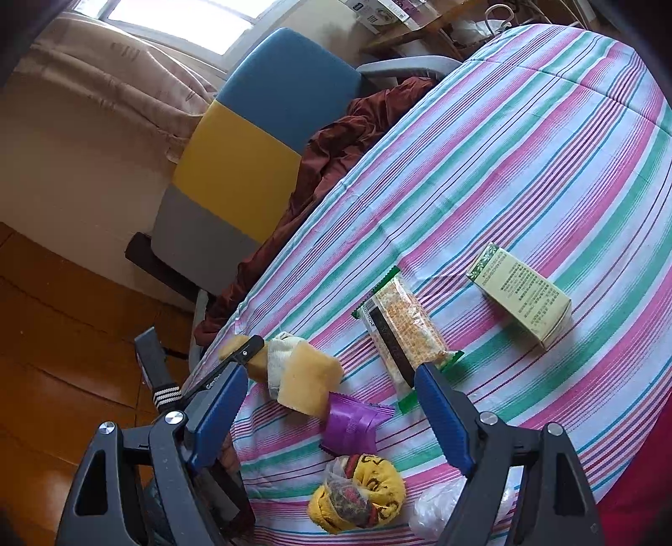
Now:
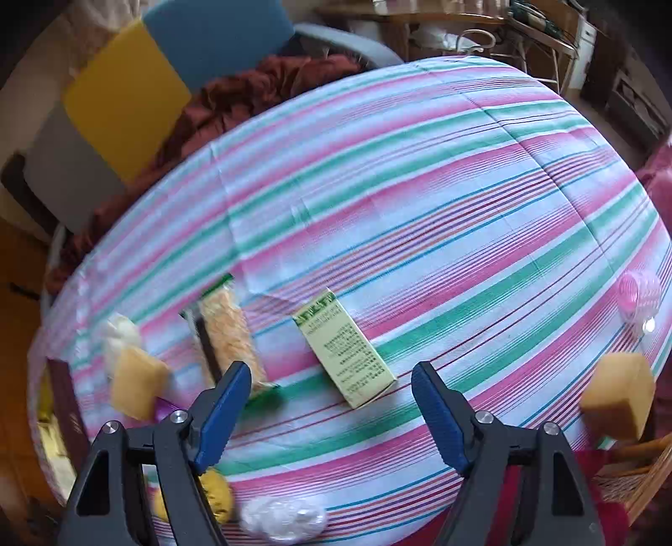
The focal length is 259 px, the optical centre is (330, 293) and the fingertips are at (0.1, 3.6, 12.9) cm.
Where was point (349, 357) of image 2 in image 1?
[525, 291]
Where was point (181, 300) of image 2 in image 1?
[350, 306]
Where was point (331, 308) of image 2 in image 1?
[498, 255]
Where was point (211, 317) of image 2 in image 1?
[386, 306]
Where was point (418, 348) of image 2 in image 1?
[580, 280]
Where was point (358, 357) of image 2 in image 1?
[533, 289]
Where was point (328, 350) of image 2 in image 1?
[505, 291]
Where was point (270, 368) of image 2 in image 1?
[450, 340]
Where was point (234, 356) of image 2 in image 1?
[416, 334]
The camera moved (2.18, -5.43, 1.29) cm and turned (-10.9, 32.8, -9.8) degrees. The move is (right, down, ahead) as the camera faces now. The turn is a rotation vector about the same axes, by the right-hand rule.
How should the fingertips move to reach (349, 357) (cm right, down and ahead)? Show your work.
Match in image 1: (525, 291)
Lens distortion: large, but it mostly cancels out here
With the camera's turn undone = (525, 291) rotated by (10.9, -32.8, 9.8) degrees = (352, 261)
Parallax in y = 261 − 357 = -96 px
Pixels from centre = 261 − 293 = -32 px
Depth = (focal length × move down − pixels from centre × move ahead) ÷ parallax = (259 × (-5.43) − (-32) × 1.29) ÷ (-96) = (-1406.37 − (-41.28)) ÷ (-96) = -1365.09 ÷ (-96) = 14.2 cm
Right of the camera = (x − centre x) × depth ÷ focal length = (349 − 330) × 14.2 ÷ 259 = 1.0 cm
Down from the camera = (y − centre y) × depth ÷ focal length = (357 − 293) × 14.2 ÷ 259 = 3.5 cm
From the fingertips = (right, down, depth) − fingertips = (1.0, 3.5, 14.2) − (0.1, 3.6, 12.9) = (0.9, -0.1, 1.3) cm
Is that point where the fingertips would close? maybe
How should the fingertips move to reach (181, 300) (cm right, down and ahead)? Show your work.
Match in image 1: (350, 306)
Lens distortion: large, but it mostly cancels out here
With the camera's turn undone = (350, 306) rotated by (10.9, -32.8, 9.8) degrees = (192, 243)
Parallax in y = 243 − 300 = -57 px
Pixels from centre = 243 − 293 = -50 px
Depth = (focal length × move down − pixels from centre × move ahead) ÷ parallax = (259 × (-5.43) − (-50) × 1.29) ÷ (-57) = (-1406.37 − (-64.5)) ÷ (-57) = -1341.87 ÷ (-57) = 23.5 cm
Right of the camera ≈ -15.4 cm
Down from the camera ≈ 0.7 cm
From the fingertips = (right, down, depth) − fingertips = (-15.4, 0.7, 23.5) − (0.1, 3.6, 12.9) = (-15.5, -2.9, 10.6) cm
Is that point where the fingertips would close? no
